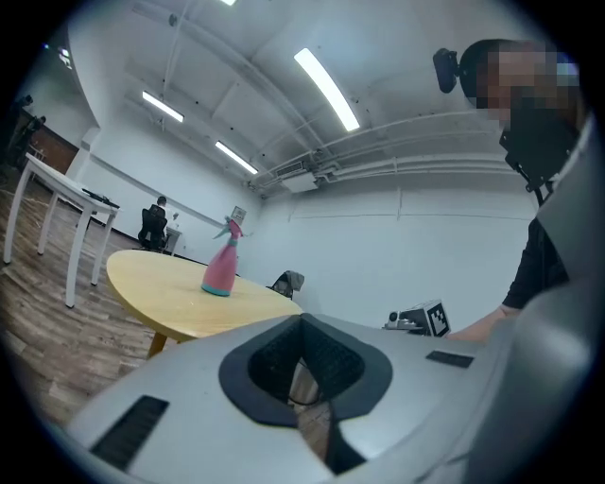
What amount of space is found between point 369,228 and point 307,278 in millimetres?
1816

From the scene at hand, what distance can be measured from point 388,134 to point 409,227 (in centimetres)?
211.3

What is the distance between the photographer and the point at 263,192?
599.8 cm

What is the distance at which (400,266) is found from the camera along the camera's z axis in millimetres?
2197

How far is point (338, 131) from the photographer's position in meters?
2.863

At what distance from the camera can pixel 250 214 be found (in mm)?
5981

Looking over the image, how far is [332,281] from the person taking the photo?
9.630ft

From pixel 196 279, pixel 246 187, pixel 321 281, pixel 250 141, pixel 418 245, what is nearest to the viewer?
pixel 196 279

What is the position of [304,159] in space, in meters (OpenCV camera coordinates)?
(0.090, -2.228, 3.604)

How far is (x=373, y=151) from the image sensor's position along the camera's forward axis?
2.978 m

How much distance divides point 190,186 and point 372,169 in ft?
18.453

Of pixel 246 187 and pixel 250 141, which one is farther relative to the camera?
pixel 246 187

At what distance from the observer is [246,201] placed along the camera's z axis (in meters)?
5.757

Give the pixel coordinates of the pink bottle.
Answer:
(219, 269)

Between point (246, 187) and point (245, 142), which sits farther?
point (246, 187)

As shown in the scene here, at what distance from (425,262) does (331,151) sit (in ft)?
11.348

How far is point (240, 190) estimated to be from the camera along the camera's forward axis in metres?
5.506

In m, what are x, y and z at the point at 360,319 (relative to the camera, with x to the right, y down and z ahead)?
(1.063, 1.443, 2.262)
